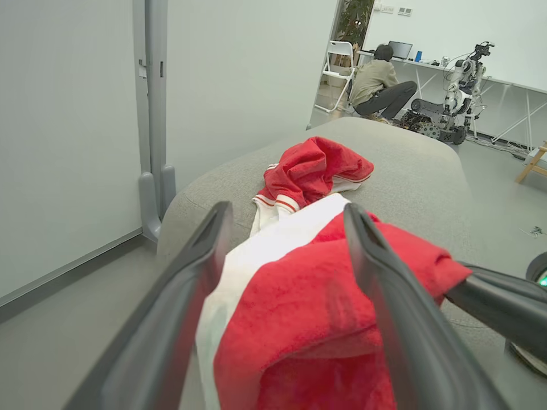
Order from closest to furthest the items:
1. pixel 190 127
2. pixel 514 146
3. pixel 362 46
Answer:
pixel 190 127, pixel 514 146, pixel 362 46

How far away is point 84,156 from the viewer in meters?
0.562

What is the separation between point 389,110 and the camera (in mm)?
2821

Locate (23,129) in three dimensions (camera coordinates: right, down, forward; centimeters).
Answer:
(-41.7, -12.6, 45.3)

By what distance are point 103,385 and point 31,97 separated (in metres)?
0.578

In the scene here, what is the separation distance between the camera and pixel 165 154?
29.47 inches

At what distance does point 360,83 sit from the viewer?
2866 mm

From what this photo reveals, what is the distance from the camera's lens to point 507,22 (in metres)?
2.721

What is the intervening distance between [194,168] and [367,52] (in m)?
3.685

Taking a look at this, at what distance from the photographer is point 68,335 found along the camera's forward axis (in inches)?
22.20

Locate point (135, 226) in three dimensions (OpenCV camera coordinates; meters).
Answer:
(-0.370, 0.058, 0.757)

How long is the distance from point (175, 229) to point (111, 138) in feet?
0.946

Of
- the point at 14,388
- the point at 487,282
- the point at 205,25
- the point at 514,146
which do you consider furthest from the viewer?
the point at 514,146

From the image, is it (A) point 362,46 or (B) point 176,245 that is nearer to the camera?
(B) point 176,245

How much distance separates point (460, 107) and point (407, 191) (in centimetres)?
262.6

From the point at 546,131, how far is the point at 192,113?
3903 mm

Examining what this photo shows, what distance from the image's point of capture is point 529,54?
2709mm

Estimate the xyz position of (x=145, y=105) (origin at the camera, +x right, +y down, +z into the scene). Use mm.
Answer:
(-297, -232, 642)

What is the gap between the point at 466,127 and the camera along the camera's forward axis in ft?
8.570

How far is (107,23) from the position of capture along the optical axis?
0.500 metres

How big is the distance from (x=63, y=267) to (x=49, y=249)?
6.5 cm

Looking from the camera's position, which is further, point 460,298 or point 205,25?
point 205,25

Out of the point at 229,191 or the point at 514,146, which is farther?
the point at 514,146
